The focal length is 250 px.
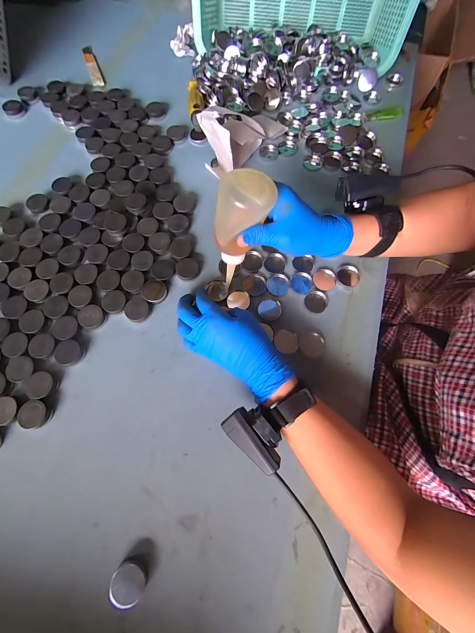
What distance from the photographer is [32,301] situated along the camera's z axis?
13.44 inches

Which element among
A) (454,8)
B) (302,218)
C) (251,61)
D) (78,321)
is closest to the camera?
(302,218)

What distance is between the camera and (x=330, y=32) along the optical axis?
0.548 metres

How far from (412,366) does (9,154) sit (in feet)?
2.592

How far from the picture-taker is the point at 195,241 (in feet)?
1.281

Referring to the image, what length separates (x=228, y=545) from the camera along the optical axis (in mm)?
271

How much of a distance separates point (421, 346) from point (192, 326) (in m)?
0.335

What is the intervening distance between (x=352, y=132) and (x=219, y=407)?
22.07 inches

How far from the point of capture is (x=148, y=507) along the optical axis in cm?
27.8

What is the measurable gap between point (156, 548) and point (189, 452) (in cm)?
9.7

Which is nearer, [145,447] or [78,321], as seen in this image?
[145,447]

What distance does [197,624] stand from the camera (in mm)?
251

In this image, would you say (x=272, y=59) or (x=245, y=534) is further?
(x=272, y=59)

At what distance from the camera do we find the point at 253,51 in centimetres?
51.0

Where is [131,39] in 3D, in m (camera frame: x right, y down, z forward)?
(-0.249, -0.651, 0.580)

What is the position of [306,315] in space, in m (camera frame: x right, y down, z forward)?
(0.099, -0.001, 0.354)

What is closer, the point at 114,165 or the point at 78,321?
the point at 78,321

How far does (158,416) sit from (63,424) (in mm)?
116

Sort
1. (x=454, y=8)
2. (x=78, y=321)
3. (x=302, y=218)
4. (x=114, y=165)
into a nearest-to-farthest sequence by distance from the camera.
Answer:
(x=302, y=218) → (x=78, y=321) → (x=114, y=165) → (x=454, y=8)

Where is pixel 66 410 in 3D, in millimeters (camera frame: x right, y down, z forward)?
(-214, 117, 309)

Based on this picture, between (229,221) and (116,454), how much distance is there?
0.963 feet

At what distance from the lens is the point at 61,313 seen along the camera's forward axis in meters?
0.338

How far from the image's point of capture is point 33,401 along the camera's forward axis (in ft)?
0.984
